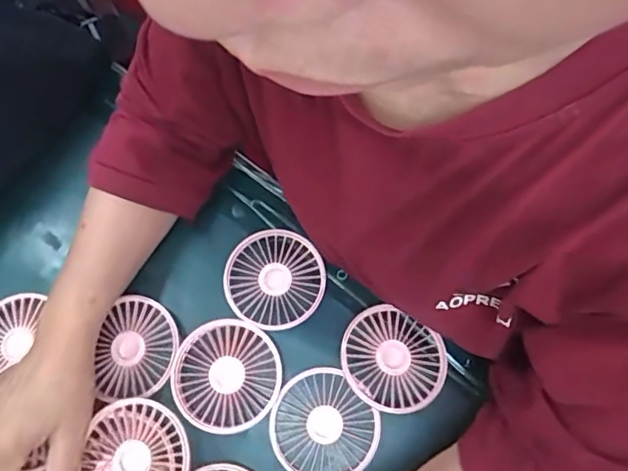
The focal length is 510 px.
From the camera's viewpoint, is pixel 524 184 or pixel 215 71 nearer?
pixel 524 184

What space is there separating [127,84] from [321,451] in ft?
1.13

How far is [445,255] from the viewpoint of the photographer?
0.27m

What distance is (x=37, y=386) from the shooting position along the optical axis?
1.180 ft

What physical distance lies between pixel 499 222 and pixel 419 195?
4.5cm

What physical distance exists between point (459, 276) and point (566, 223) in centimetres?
7.8

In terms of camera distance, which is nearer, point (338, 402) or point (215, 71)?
point (215, 71)

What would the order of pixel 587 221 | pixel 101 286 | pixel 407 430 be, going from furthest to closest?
pixel 407 430, pixel 101 286, pixel 587 221

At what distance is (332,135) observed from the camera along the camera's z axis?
0.939ft

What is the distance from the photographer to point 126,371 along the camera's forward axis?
1.412ft

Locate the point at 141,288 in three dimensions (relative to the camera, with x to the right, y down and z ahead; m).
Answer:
(-0.153, 0.047, 0.451)

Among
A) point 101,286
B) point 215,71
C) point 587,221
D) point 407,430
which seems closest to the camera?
point 587,221

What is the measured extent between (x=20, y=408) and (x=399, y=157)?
1.018 feet

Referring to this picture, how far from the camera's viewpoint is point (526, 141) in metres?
0.20

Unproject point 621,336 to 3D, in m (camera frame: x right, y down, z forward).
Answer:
(0.135, 0.044, 0.222)

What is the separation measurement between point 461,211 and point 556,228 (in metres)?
0.04

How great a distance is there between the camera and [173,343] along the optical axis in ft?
1.41

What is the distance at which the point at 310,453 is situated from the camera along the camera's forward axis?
414 millimetres

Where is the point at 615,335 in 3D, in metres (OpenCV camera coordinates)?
(0.133, 0.044, 0.224)

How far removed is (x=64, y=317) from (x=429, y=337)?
294 mm

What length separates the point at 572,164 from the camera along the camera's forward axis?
192mm

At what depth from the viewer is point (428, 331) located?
44.1cm
